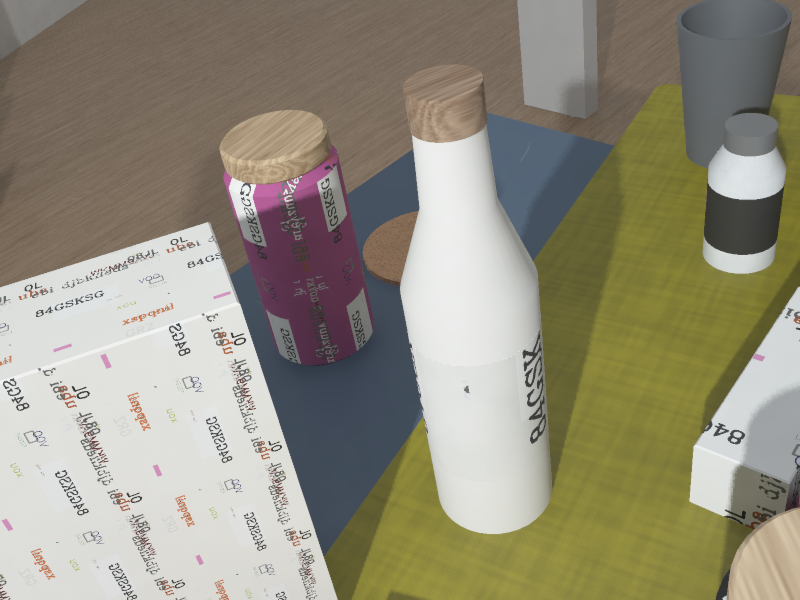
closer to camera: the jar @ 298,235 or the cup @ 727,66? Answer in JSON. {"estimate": "jar"}
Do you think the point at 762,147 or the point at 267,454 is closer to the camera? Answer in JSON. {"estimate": "point at 267,454"}
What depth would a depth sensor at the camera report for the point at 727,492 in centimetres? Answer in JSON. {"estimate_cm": 43.0}
